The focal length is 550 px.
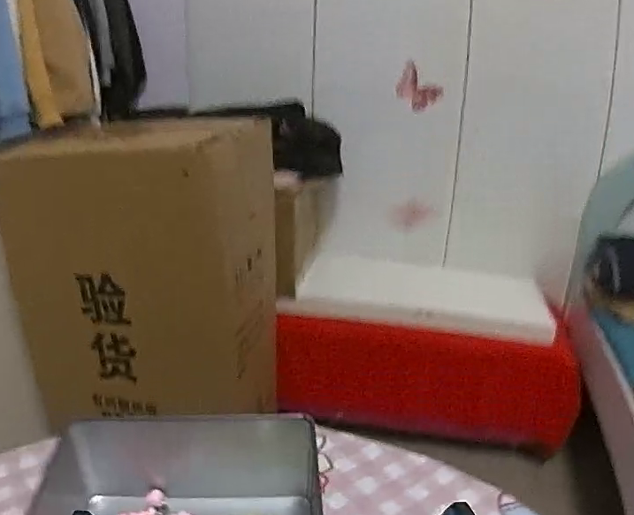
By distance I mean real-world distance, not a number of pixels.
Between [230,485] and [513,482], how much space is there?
46.18 inches

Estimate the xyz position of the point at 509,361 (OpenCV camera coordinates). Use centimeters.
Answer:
(45.6, 22.7, 121.8)

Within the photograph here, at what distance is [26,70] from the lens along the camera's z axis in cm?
95.7

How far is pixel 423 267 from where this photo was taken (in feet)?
5.014

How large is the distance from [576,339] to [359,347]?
61.0 centimetres

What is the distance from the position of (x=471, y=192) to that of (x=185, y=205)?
90.4cm

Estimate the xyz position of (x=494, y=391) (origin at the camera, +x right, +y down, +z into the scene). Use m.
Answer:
(0.436, 0.308, 1.253)

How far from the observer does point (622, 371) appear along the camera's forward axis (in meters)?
1.038

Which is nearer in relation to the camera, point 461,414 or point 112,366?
point 112,366

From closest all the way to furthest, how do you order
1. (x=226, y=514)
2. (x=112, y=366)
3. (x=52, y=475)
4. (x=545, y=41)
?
(x=52, y=475)
(x=226, y=514)
(x=112, y=366)
(x=545, y=41)

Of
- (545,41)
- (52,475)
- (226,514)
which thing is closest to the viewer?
(52,475)

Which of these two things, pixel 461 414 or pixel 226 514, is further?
pixel 461 414

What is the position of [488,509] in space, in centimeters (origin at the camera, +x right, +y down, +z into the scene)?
(11.3, 15.4, 30.9)

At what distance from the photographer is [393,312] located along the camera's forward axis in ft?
4.220

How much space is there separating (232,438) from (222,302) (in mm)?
609

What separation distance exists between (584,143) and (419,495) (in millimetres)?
1309

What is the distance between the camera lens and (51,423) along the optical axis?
3.520ft

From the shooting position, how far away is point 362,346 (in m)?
1.267

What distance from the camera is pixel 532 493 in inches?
47.92

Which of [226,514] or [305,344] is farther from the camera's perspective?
[305,344]

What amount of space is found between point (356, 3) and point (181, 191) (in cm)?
84.2

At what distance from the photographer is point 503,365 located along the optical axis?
4.016 feet

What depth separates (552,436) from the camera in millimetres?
1273
